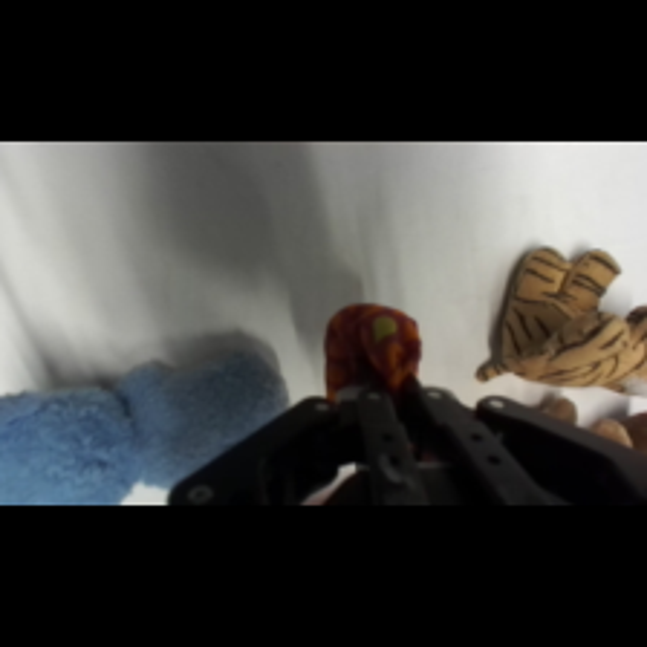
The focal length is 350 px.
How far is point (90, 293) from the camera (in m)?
0.20
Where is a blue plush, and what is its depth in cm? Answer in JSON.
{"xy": [160, 426], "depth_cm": 17.7}
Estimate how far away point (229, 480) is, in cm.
8.3
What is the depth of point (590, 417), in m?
0.30
